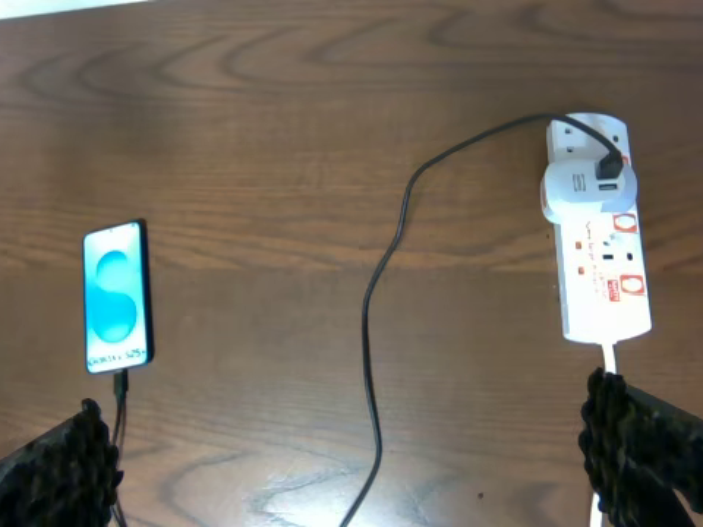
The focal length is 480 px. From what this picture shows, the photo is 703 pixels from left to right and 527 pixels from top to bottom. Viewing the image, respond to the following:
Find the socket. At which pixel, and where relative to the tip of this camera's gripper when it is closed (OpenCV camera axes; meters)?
(599, 240), offset (0.216, -0.054, 0.318)

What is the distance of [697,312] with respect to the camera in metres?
0.41

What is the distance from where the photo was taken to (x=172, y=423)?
1.525ft

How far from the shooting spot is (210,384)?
46.8cm

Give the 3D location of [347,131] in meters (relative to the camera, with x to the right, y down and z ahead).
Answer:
(-0.004, -0.141, 0.505)

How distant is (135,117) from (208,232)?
18.2cm

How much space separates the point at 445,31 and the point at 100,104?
0.42m

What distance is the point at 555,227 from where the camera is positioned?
1.435 ft

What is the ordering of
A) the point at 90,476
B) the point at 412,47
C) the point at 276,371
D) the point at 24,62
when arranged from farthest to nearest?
1. the point at 24,62
2. the point at 412,47
3. the point at 276,371
4. the point at 90,476

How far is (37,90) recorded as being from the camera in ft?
1.94

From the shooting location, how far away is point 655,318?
41.6 centimetres

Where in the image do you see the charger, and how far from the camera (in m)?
(366, 312), 0.458 m

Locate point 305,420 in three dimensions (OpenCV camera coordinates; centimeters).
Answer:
(-4.4, 14.8, 44.5)

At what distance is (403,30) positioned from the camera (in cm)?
52.2

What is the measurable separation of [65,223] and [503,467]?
53.0 cm

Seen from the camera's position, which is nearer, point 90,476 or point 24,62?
point 90,476

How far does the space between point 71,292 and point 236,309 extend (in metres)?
0.20

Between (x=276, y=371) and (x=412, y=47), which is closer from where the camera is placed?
(x=276, y=371)

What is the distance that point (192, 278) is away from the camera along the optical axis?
19.54 inches
